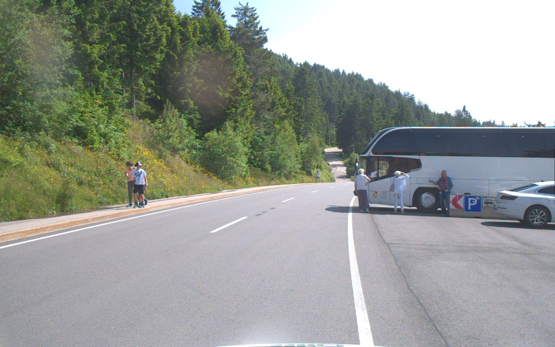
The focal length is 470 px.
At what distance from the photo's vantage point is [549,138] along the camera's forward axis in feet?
59.3

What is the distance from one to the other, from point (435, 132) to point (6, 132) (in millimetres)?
16792

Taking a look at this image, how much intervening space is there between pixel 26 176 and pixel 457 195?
15.5 metres

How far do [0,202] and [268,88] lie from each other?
54867mm

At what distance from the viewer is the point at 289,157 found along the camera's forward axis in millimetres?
61518

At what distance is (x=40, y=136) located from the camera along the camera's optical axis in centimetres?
1923

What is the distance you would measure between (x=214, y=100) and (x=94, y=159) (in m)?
25.4

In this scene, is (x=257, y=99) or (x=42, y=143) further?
(x=257, y=99)

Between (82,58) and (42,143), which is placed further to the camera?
(82,58)

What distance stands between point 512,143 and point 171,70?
106ft

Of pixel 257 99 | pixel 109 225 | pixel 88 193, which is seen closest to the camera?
pixel 109 225

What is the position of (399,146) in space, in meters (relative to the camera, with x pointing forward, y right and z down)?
(19.23, 4.85, -0.96)

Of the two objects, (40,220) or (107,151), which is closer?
(40,220)

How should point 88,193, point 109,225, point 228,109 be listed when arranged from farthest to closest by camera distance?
point 228,109
point 88,193
point 109,225

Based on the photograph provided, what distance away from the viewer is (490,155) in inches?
725

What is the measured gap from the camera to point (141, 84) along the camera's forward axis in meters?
38.6

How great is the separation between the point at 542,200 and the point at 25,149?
715 inches

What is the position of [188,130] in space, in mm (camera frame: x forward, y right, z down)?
(42684, -8585, -3471)

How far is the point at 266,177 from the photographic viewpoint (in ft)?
175

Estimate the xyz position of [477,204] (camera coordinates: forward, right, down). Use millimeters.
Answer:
(17466, 7335, 1208)

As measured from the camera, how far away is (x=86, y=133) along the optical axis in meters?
22.5

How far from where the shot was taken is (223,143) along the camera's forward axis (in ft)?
124

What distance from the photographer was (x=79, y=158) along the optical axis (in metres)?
20.3
